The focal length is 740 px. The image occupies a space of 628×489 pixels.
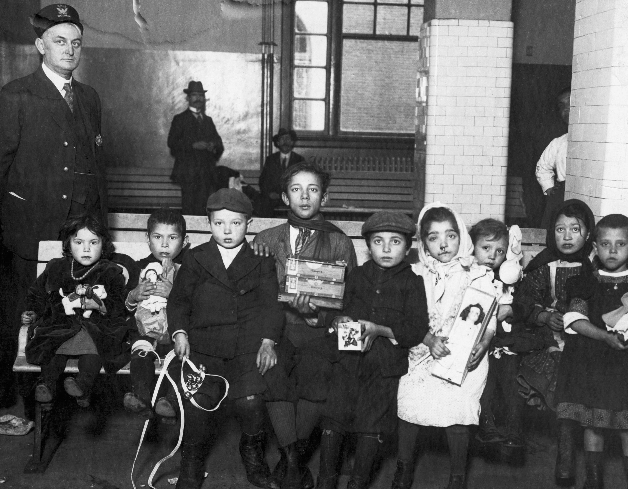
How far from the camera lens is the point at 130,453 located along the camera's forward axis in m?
3.89

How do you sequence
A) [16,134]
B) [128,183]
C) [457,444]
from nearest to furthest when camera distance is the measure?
[457,444], [16,134], [128,183]

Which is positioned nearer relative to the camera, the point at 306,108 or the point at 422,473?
the point at 422,473

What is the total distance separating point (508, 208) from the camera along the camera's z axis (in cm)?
983

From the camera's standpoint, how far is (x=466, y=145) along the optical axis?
6.43 meters

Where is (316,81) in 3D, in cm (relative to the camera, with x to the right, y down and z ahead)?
(4, -247, 1114)

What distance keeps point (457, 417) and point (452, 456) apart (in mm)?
189

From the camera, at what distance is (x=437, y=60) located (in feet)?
20.6

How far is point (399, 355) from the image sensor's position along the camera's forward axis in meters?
3.42

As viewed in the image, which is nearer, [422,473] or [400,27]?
[422,473]

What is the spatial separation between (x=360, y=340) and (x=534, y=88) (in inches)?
322

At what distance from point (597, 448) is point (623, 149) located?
185 cm

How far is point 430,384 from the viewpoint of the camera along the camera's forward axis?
339 cm

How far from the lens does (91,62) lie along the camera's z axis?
10900 millimetres

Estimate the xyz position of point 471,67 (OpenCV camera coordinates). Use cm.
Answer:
(134, -151, 628)

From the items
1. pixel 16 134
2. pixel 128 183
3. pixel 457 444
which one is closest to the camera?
pixel 457 444

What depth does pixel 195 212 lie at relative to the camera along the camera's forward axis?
942 cm

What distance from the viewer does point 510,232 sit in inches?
150

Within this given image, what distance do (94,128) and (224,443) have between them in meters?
1.96

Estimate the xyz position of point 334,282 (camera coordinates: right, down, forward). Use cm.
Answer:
(10, 18, 347)

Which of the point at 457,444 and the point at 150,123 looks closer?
the point at 457,444

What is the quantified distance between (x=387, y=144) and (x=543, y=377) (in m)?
7.76

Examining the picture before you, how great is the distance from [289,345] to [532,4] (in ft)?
28.1
